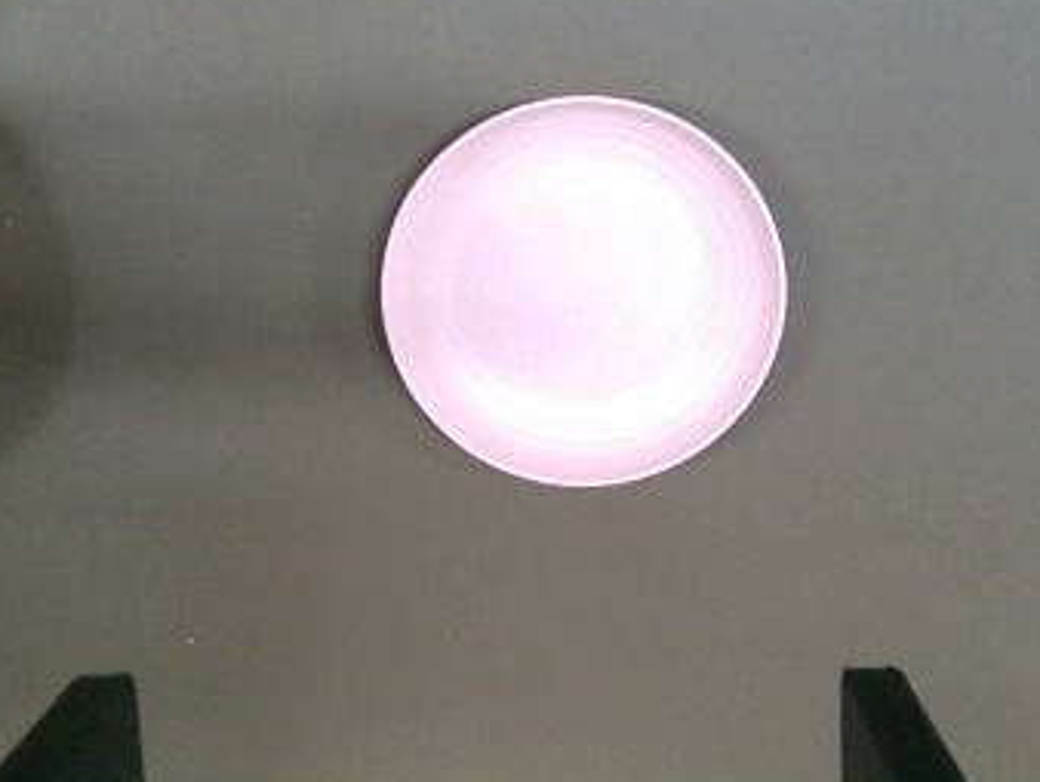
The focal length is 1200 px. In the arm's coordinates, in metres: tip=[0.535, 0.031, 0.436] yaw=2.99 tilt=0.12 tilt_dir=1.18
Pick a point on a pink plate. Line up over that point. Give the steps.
Pink plate: at (586, 294)
Going straight down, the gripper lands at: (563, 182)
Gap right in the image: about 0.011 m
Gap up in the image: about -0.056 m
Image right, in the arm's axes = (cos(yaw), sin(yaw)) = (cos(2.99), sin(2.99)) = (-0.989, 0.151)
Image up, in the arm's axes = (-sin(yaw), cos(yaw)) = (-0.151, -0.989)
Move = gap right * image right + gap up * image up = 0.011 * (-0.989, 0.151) + (-0.056) * (-0.151, -0.989) = (-0.002, 0.057) m
New position = tip + move = (0.535, 0.031) + (-0.002, 0.057) = (0.533, 0.088) m
Distance to move = sqrt((-0.002)^2 + 0.057^2) = 0.057 m
Lined up to begin with (within 0.02 m)? 0.057 >= 0.02, so no
